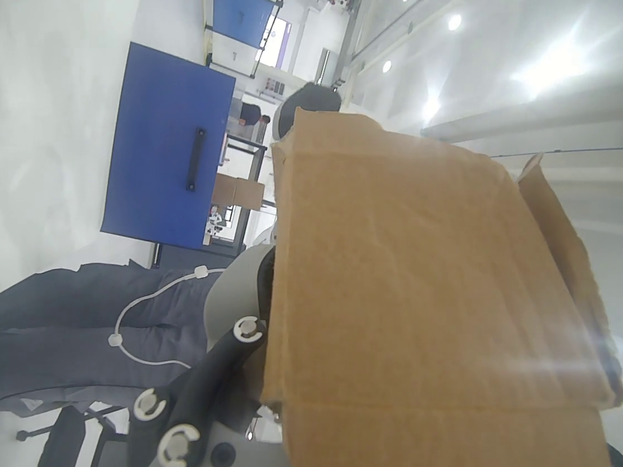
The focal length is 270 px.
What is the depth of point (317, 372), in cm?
6.3
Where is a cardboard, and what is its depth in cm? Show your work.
Position in the image: (231, 190)
Opposite edges: (235, 205), (241, 178)
Size in the image = sqrt((241 - 235)^2 + (205 - 178)^2) = 28 px
True size ≈ 7.7 cm
Depth = focal length * true size / size in the image = 270 * 7.7 / 28 = 74.2 cm
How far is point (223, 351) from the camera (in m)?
0.082
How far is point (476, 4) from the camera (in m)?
3.495
